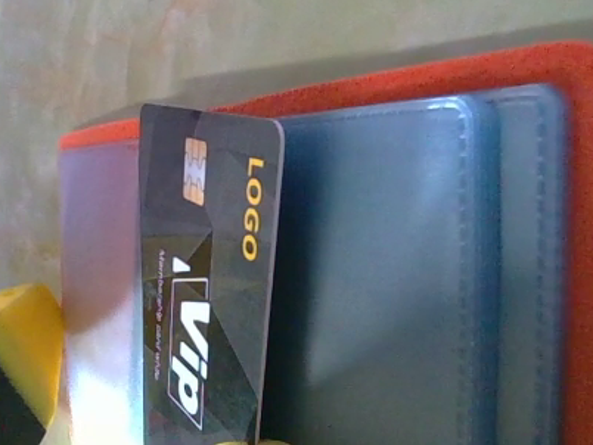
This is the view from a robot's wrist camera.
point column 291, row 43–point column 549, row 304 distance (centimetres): 6.1
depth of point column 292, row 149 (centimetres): 9.4
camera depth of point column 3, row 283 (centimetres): 21.6
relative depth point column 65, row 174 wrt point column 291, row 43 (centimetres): 6.1
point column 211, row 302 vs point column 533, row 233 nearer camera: point column 533, row 233
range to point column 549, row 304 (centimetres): 7.0
